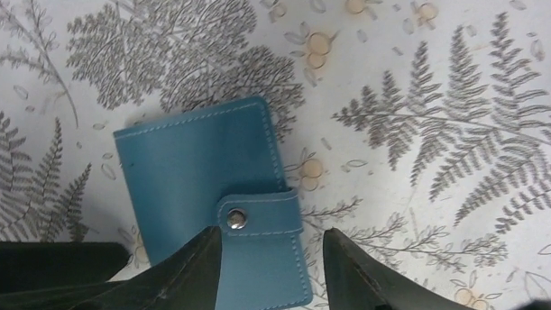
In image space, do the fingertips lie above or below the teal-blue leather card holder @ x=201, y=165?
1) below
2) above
1)
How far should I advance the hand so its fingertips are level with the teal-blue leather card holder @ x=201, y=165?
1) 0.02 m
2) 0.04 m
2)
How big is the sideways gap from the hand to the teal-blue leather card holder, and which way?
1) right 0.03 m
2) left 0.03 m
2)
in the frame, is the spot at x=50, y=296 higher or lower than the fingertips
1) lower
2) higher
1)
